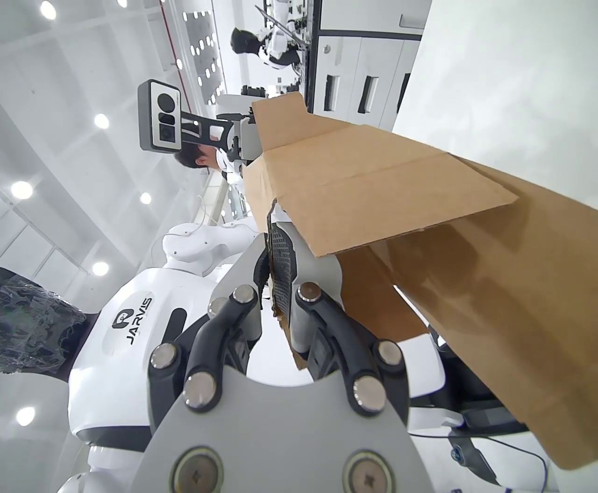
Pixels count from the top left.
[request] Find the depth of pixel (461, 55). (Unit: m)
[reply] 0.33 m.
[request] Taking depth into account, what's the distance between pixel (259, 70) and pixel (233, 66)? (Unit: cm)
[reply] 69 cm.
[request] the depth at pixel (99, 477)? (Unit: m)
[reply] 0.27 m.
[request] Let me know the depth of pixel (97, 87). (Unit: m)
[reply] 3.44 m.
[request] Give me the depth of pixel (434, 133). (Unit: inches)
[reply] 17 in.
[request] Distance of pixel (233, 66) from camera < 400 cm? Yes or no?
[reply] No.
